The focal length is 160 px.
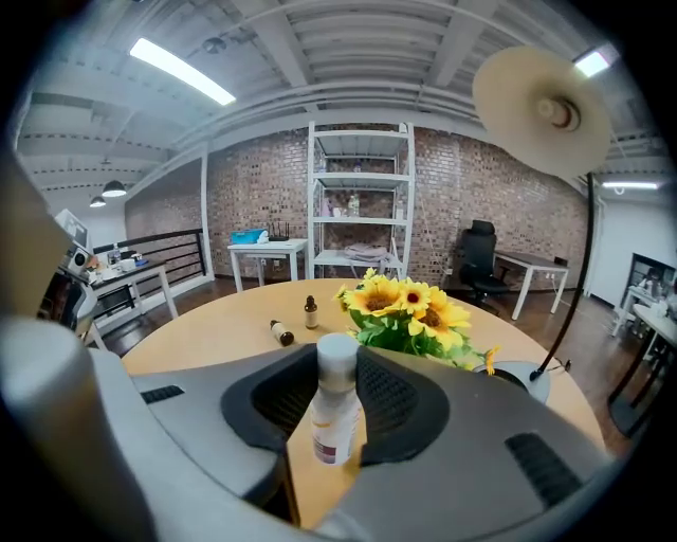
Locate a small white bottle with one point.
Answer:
[332,423]

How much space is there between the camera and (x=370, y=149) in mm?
1629

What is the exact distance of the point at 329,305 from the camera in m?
0.478

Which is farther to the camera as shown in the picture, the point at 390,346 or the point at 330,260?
the point at 330,260

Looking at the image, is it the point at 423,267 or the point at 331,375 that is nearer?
the point at 331,375

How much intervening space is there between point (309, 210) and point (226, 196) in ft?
6.196

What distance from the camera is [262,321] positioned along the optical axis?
386 mm

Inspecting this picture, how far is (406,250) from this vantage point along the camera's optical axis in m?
1.482

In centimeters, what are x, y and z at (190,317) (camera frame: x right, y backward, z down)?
(-42.6, -36.3, 15.7)

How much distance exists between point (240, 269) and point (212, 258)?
72.9 centimetres

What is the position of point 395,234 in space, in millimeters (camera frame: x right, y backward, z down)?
(817, -2057, -400)

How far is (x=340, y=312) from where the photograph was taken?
436 mm

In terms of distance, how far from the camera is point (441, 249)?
1991 mm

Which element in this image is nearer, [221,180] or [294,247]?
[294,247]

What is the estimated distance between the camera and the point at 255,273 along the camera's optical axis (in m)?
2.604

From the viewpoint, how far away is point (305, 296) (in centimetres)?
53.3

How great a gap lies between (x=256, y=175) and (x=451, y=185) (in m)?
2.851

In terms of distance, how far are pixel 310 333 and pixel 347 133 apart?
5.490 feet
